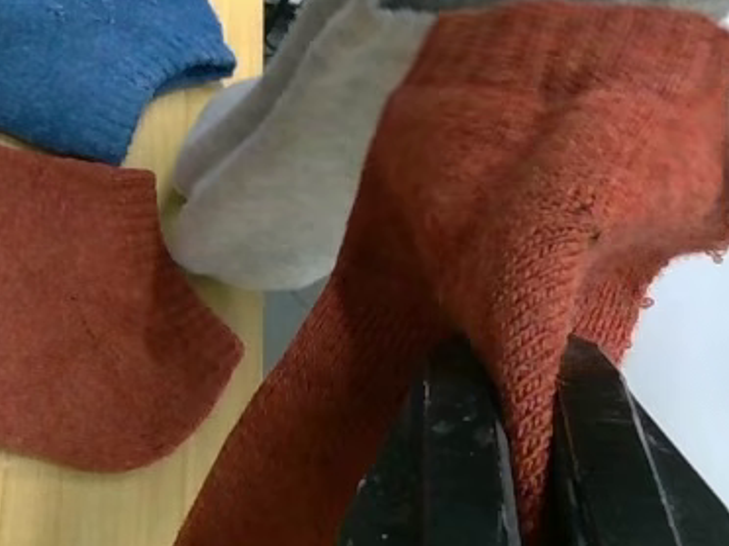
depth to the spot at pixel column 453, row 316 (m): 0.08
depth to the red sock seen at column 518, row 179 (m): 0.08
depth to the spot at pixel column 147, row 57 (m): 0.29
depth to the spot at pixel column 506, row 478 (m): 0.06
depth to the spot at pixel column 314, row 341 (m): 0.11
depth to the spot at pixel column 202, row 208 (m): 0.25
